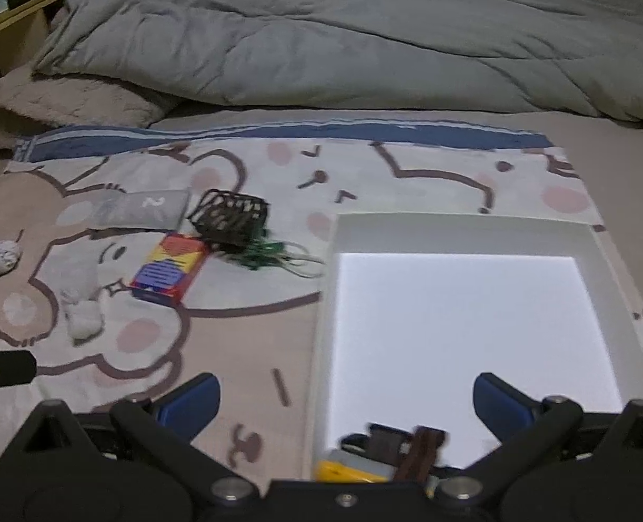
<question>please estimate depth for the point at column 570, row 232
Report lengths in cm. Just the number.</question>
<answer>34.9</answer>
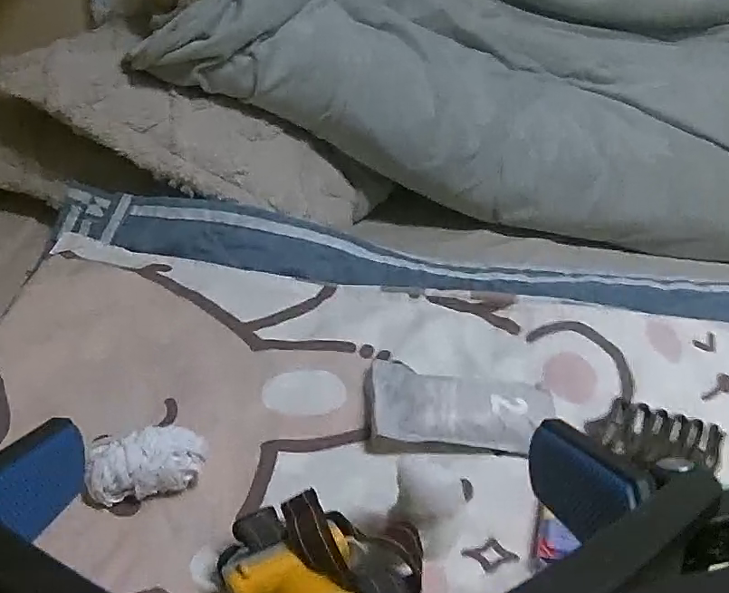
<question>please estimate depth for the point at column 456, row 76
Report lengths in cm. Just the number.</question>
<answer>72.1</answer>
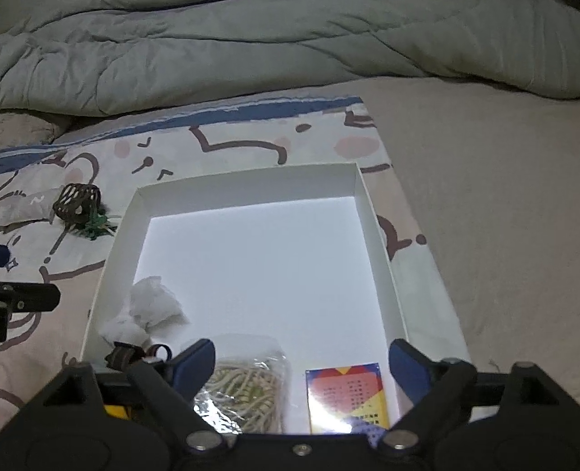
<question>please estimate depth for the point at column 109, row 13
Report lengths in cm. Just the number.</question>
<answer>67.8</answer>
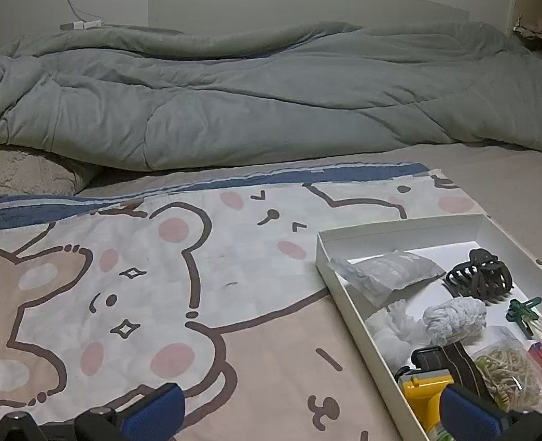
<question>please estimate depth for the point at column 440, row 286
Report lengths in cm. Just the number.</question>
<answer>45.3</answer>
